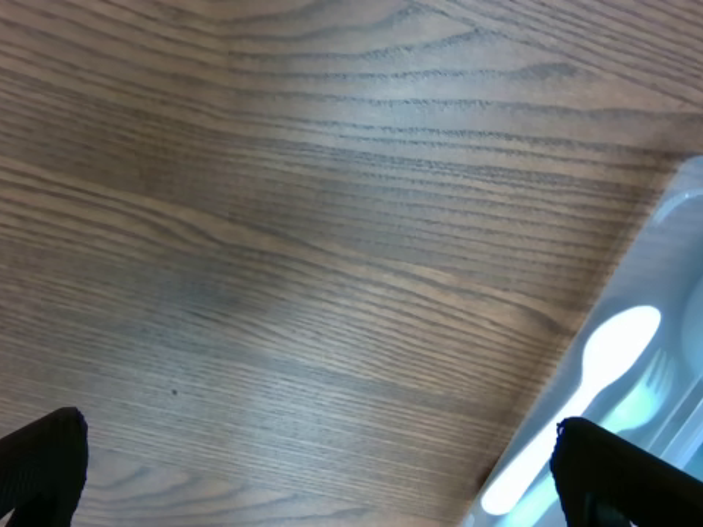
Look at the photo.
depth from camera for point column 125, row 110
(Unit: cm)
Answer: 21.7 cm.
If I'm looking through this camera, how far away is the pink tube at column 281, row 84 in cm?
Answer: Pink tube not found.
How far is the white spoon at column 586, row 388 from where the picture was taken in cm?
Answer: 29.5 cm.
